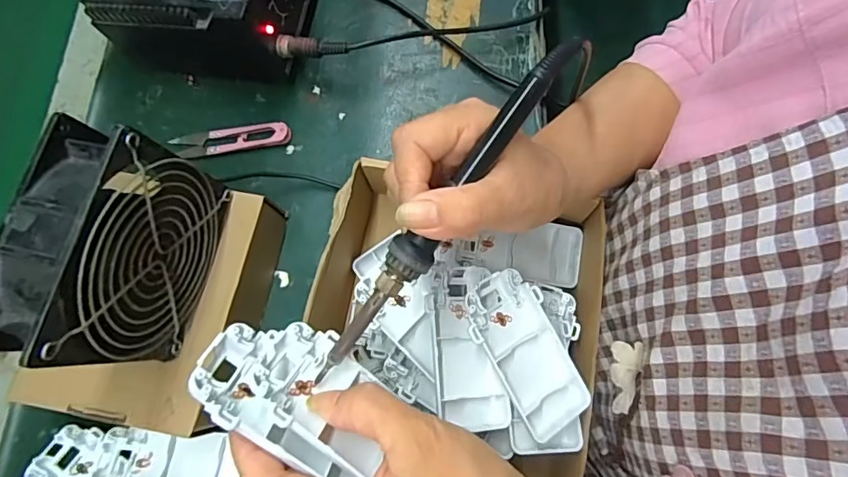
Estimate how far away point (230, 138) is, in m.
0.43
